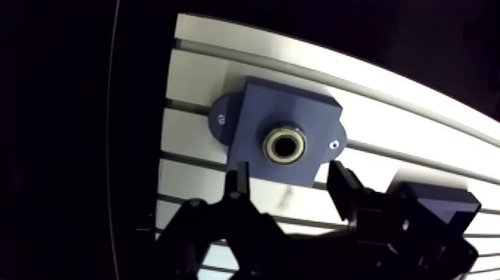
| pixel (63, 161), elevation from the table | 0.0 centimeters. |
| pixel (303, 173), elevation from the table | 2.6 centimeters. |
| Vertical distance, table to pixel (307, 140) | 2.6 centimeters. |
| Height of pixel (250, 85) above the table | 2.5 centimeters. |
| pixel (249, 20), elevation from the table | 0.0 centimeters. |
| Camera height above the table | 22.1 centimeters. |
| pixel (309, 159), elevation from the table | 2.6 centimeters. |
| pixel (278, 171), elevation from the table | 2.6 centimeters. |
